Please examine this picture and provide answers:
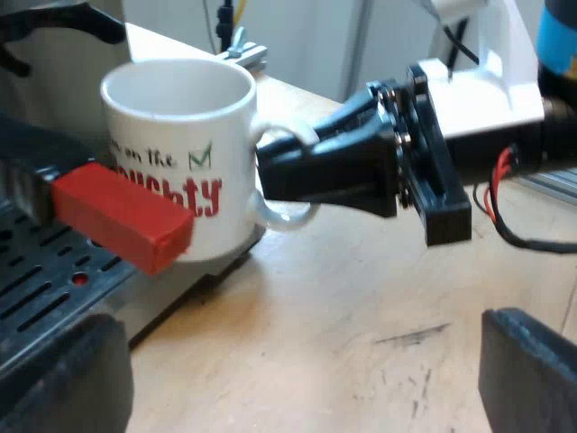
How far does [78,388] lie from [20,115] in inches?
12.63

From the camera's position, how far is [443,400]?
1.209 feet

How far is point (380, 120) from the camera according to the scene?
0.899 ft

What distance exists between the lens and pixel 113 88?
0.290m

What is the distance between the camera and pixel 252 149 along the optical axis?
0.981 ft

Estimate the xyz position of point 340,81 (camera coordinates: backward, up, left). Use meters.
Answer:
(-1.469, 0.398, -0.119)

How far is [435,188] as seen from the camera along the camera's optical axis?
0.246 meters

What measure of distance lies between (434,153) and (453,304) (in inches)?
8.78

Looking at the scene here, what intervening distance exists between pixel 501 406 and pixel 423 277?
1.184ft

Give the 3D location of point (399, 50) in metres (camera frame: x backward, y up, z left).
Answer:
(-1.378, 0.449, -0.260)

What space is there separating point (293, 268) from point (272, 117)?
18.8 cm

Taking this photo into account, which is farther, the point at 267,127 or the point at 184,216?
the point at 267,127

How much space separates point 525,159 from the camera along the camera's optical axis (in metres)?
0.277

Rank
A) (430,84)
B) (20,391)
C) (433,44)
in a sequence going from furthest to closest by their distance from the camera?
(433,44), (430,84), (20,391)

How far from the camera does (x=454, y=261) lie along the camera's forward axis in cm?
48.6

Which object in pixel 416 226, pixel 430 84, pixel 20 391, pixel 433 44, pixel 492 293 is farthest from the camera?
pixel 433 44

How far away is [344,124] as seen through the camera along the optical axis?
0.306m

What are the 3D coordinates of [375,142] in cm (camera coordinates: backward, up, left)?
(-26.4, 4.2, -3.8)

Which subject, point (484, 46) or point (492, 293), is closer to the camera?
point (484, 46)

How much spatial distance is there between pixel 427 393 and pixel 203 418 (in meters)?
0.150

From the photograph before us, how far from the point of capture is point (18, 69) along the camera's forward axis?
0.283 meters

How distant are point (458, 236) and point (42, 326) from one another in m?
0.229

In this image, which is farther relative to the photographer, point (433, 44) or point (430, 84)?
point (433, 44)
